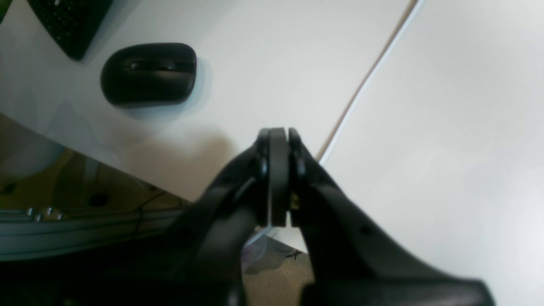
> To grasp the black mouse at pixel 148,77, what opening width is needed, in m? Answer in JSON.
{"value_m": 0.061}
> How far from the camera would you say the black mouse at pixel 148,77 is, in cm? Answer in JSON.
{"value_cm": 22.2}
